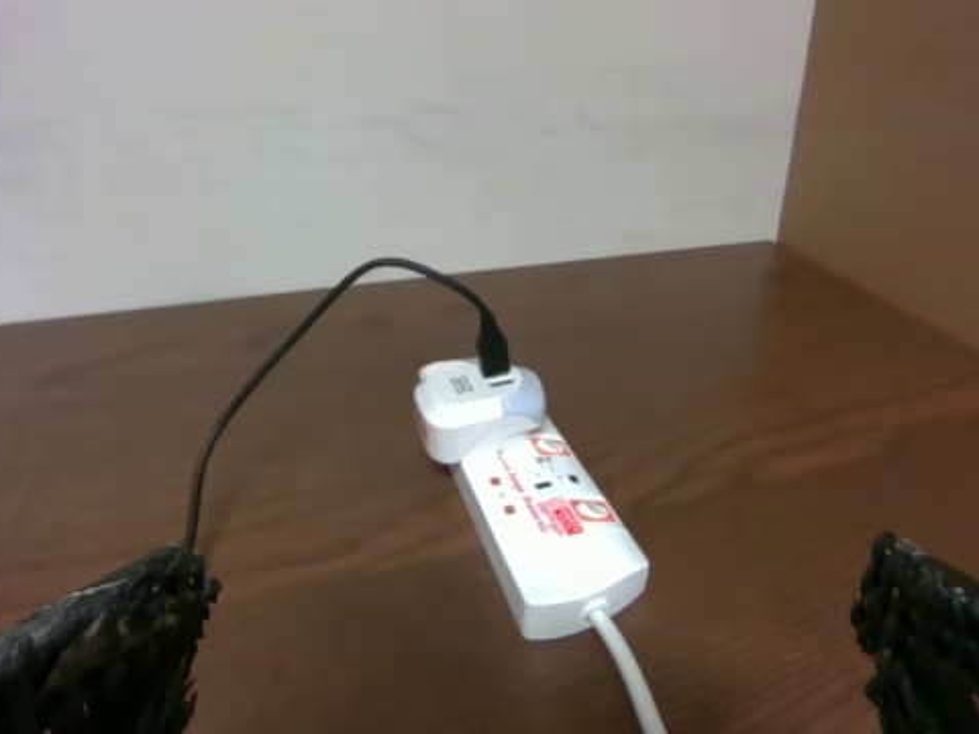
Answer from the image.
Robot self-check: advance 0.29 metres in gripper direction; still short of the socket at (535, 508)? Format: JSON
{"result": false}
